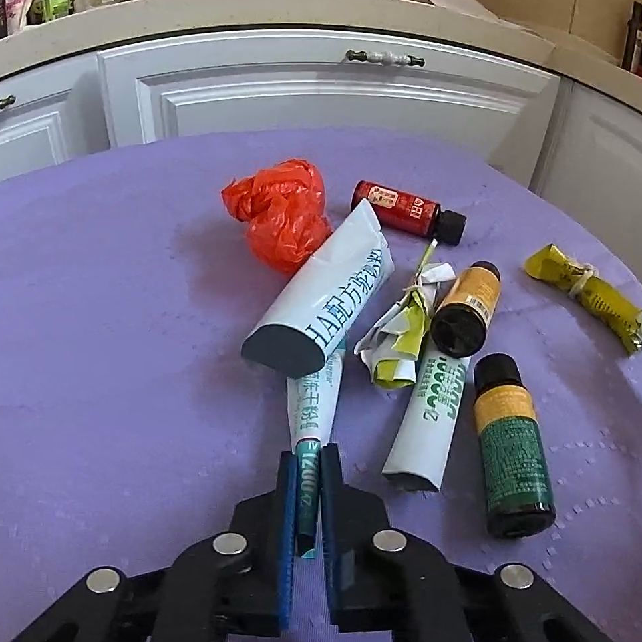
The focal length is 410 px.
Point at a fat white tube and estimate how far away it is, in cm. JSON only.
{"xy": [296, 336], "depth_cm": 13.4}
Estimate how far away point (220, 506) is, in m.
0.124
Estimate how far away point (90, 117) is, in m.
0.453
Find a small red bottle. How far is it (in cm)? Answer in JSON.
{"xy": [407, 212], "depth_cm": 23.1}
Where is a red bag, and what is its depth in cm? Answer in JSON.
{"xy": [281, 203], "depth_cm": 18.1}
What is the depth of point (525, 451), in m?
0.117
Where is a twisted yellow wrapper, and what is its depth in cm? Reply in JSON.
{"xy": [548, 263], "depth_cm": 20.5}
